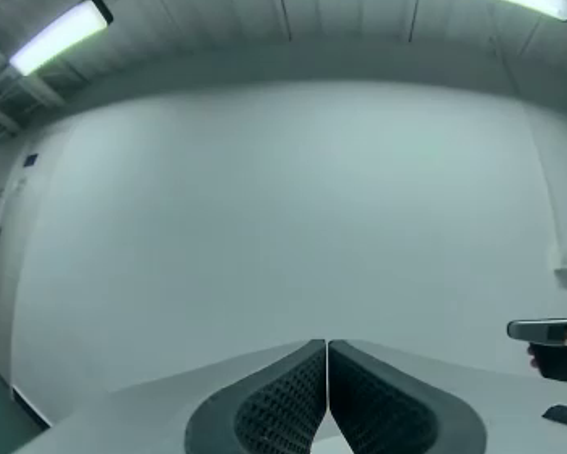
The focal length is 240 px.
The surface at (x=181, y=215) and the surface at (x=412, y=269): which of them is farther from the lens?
surface at (x=181, y=215)
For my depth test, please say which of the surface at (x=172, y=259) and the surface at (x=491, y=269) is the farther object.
surface at (x=172, y=259)
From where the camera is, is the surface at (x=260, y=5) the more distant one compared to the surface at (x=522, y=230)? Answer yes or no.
yes
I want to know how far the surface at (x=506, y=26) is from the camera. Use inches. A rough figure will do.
30
